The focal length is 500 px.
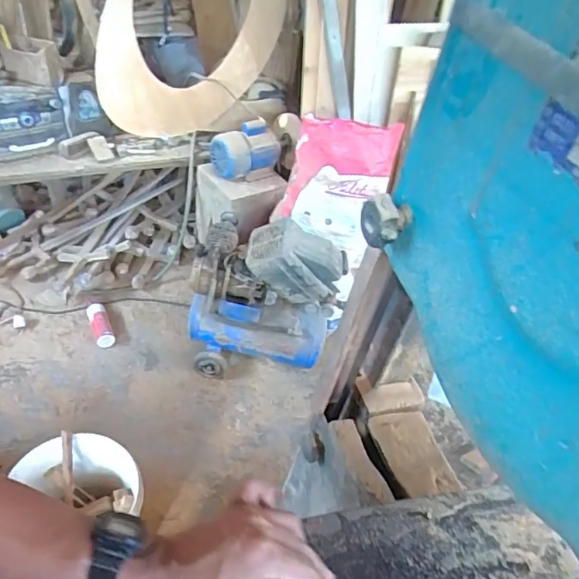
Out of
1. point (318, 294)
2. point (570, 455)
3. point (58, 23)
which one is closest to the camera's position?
point (570, 455)

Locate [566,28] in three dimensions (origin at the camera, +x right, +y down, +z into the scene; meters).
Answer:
(0.147, -0.139, 0.279)

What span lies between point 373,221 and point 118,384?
147.4cm

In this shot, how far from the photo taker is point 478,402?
1.212ft

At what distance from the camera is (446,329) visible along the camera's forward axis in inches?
15.80

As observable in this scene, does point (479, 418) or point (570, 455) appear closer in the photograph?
point (570, 455)

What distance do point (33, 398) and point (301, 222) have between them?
106.3 cm

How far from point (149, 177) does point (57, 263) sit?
676 millimetres

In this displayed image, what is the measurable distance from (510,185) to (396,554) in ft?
1.088

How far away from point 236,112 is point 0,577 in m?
1.763

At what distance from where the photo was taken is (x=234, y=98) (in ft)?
6.049

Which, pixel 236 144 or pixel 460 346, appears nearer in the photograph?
pixel 460 346

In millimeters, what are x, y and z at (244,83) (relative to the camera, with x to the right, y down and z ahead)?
(-169, -766, 1869)

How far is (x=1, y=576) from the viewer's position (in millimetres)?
339

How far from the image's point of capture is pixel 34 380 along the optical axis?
166.0cm

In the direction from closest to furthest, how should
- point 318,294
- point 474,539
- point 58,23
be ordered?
point 474,539
point 318,294
point 58,23

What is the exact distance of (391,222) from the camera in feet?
1.397

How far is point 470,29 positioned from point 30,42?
1898 mm

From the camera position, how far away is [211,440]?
1608 millimetres

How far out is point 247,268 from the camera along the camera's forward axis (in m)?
1.551

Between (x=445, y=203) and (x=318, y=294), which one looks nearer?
(x=445, y=203)

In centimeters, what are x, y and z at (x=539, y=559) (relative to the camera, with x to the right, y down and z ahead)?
(22.9, 24.8, 47.2)

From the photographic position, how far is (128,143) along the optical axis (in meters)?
1.895
